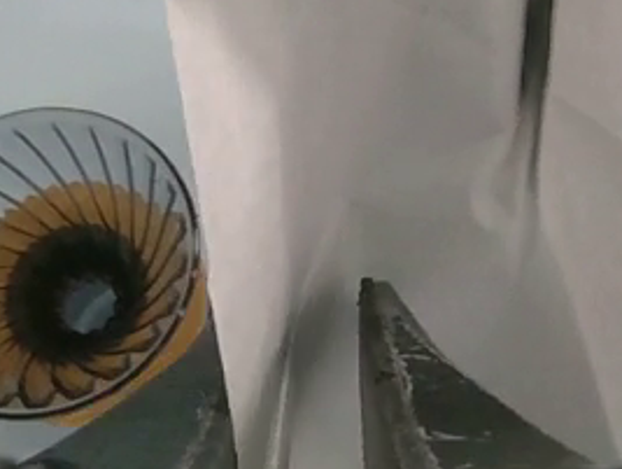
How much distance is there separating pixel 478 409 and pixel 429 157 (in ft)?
0.223

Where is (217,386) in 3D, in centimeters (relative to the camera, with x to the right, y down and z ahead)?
(-1.0, 1.6, 10.1)

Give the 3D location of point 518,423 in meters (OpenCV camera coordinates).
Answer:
(0.020, 0.018, 0.089)

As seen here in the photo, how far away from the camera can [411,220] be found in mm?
158

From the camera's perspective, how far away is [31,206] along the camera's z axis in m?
0.352

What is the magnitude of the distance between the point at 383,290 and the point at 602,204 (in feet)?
0.144

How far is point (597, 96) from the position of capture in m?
0.145

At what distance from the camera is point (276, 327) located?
0.413 feet

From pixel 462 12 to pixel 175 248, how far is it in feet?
0.675

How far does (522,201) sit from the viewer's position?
0.159 m

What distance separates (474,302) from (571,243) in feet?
0.066

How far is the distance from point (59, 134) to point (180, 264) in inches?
2.67

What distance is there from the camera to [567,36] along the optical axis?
13.9cm

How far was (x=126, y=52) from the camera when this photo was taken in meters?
0.560

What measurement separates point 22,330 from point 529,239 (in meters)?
0.246

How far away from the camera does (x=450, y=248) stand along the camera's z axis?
162 millimetres

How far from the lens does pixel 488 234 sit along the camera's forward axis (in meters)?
0.162

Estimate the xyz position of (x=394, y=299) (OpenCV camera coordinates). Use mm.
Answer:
(13, 10, 136)
